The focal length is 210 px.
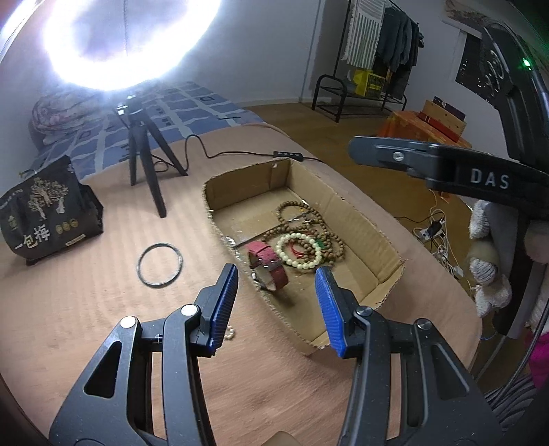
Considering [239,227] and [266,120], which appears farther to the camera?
[266,120]

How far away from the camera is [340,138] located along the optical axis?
1.42 meters

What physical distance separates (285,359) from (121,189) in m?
0.42

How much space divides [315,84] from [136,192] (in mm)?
2156

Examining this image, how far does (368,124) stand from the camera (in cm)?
180.5

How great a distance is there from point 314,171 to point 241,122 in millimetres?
329

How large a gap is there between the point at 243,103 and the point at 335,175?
152.8 centimetres

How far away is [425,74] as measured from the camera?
1725mm

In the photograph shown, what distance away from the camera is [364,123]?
178.8 centimetres

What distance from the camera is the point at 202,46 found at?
3.537ft

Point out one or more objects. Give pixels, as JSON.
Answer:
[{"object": "tan ribbed cloth", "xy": [69, 309]}, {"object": "black snack pouch", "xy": [45, 213]}, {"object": "thin dark metal bangle", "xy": [160, 264]}]

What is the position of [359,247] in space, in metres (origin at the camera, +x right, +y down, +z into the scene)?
(0.124, 0.047, 0.294)

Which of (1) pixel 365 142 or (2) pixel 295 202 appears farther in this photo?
(2) pixel 295 202

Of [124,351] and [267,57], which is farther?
[267,57]

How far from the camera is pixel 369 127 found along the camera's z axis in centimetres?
174.5

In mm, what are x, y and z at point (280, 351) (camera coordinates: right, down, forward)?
(6, 152, 204)

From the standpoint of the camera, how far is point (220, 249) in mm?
290

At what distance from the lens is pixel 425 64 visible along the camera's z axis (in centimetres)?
163.8
